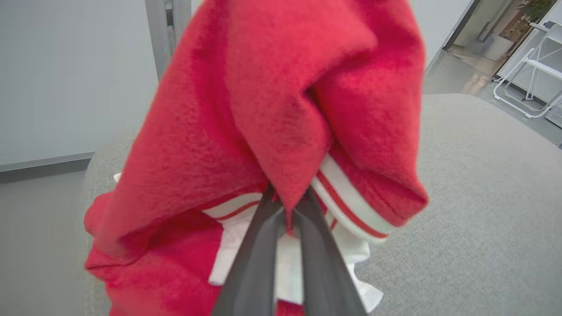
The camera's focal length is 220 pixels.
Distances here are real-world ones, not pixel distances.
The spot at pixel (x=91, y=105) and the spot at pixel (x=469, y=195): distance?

0.713 meters.

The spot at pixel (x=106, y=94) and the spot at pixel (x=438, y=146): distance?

0.676 meters.

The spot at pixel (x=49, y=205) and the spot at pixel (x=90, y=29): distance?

0.432 meters.

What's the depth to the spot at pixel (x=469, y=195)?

0.311 meters.

